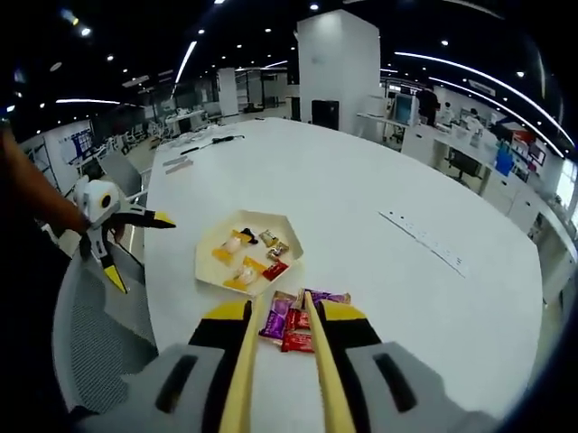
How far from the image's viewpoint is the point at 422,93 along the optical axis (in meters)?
2.70

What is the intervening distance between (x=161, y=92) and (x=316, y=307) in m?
7.18

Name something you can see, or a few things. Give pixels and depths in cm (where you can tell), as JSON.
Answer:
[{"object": "grey mesh chair", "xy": [90, 334]}, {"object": "round white table", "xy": [361, 207], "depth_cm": 48.4}, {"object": "cream hexagonal tray", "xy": [208, 267], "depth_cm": 33.2}, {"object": "long strip", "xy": [424, 239], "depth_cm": 37.4}]

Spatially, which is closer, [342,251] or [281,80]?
[342,251]

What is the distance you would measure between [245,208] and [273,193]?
0.10 metres

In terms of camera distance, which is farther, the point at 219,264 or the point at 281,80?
the point at 281,80

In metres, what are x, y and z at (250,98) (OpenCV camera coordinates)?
(-1.241, -4.165, 5.614)

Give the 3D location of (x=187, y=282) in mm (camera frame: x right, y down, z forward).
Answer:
(-189, 124, 315)

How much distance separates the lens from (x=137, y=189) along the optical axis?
1.15 metres

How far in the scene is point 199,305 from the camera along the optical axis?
0.28 m

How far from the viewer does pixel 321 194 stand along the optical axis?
0.54 meters

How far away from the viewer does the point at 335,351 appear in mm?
62

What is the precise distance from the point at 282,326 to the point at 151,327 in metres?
0.25

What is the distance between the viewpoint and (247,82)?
5288 millimetres

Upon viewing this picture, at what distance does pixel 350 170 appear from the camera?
0.67 metres

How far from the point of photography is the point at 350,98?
2.36 meters

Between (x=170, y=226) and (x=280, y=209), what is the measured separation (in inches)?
10.67

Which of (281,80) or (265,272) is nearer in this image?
(265,272)
